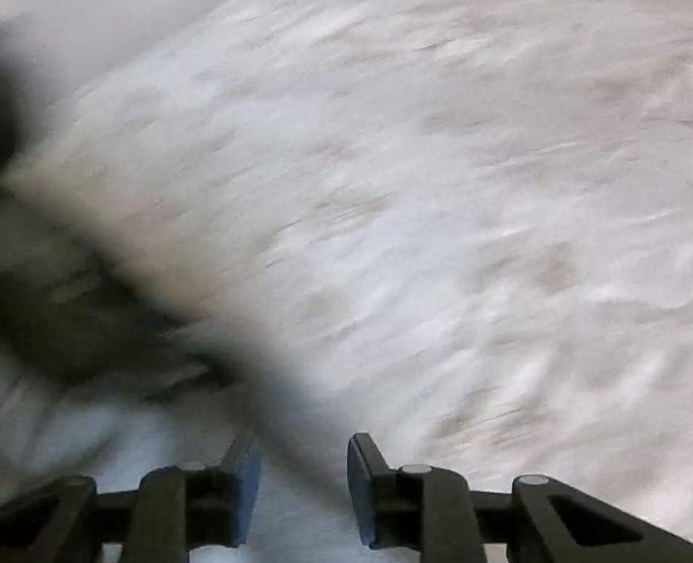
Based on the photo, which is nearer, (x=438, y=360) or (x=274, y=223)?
(x=438, y=360)

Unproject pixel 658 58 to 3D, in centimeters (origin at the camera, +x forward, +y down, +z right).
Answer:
(43.3, -22.4, 30.8)

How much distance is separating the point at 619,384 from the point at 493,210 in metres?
0.145

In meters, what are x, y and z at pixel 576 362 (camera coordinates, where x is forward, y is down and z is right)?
(0.250, 0.038, 0.116)

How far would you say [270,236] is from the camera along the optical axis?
379 mm

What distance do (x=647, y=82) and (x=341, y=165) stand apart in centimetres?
28.8

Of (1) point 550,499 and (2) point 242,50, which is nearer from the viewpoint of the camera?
(1) point 550,499

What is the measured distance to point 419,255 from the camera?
0.329m

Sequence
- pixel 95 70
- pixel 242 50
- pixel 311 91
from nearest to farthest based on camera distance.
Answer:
1. pixel 311 91
2. pixel 242 50
3. pixel 95 70

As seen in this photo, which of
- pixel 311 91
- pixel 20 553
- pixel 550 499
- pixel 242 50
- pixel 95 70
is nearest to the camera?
pixel 20 553

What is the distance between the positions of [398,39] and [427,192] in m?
0.297

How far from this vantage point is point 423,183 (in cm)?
37.6

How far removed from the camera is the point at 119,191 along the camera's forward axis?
48.4 centimetres

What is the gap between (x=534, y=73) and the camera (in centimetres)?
45.2

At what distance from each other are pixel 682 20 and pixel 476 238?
44.9 centimetres

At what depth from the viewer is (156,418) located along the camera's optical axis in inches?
11.56

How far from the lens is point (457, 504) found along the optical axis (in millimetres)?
82

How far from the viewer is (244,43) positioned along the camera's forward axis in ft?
2.224

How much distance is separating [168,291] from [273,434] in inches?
5.98

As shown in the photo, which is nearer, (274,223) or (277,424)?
(277,424)

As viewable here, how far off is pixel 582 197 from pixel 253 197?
0.801 feet

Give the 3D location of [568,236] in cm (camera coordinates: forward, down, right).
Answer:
(30.8, -2.9, 13.5)

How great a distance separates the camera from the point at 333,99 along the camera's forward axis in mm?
502
